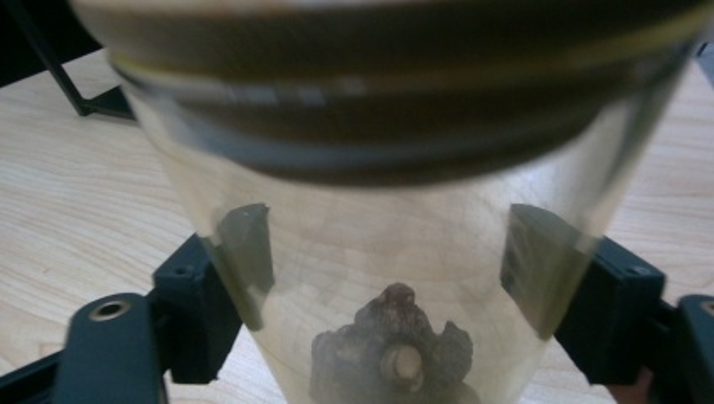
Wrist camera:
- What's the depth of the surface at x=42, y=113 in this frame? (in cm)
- 41.6 cm
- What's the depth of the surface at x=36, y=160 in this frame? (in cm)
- 33.4 cm
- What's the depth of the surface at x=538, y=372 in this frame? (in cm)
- 15.3 cm
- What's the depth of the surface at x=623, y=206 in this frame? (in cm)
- 22.2 cm
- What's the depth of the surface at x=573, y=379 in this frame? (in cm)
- 15.0 cm
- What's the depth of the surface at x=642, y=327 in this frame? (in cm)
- 6.8 cm
